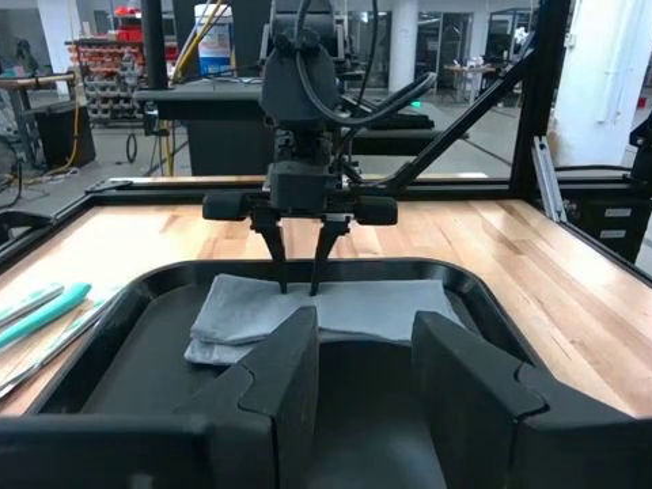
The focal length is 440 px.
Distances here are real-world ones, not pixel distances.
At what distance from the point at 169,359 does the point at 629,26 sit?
4093mm

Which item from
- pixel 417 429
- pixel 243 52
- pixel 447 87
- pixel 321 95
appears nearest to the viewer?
pixel 417 429

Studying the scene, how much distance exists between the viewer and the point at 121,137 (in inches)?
193.12

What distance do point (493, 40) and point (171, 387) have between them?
4.92m

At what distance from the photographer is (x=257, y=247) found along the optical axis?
0.56 m

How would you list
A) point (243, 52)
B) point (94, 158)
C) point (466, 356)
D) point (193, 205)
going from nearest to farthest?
point (466, 356), point (193, 205), point (243, 52), point (94, 158)

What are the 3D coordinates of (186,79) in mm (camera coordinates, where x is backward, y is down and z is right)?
(-1230, -462, -390)

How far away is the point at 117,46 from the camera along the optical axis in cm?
455.2

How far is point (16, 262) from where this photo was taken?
0.53 metres

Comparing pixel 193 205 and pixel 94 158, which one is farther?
pixel 94 158

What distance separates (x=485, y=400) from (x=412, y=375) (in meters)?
0.29

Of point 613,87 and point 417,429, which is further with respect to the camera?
point 613,87

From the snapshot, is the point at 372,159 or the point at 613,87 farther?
the point at 613,87

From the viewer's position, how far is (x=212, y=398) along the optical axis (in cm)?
6.2

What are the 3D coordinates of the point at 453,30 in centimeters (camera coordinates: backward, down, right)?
(-440.6, -214.5, 127.4)

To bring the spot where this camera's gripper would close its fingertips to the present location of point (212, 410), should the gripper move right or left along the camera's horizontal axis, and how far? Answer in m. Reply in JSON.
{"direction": "left", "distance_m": 0.025}

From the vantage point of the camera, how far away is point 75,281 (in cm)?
48.3

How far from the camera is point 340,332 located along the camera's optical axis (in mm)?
374

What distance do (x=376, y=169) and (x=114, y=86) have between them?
4.60 meters

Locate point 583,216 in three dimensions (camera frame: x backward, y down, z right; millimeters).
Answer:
(-755, -48, 444)

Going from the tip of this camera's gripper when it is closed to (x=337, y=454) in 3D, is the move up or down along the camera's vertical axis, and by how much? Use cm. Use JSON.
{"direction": "down", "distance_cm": 11.2}

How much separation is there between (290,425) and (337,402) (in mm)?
262

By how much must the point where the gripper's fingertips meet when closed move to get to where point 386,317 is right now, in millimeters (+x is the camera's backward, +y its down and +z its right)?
(-290, 46, 45)

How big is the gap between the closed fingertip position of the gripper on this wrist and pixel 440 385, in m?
0.03

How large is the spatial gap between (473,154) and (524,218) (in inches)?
118.28

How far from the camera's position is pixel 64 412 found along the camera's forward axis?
0.962 ft

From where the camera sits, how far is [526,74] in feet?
2.26
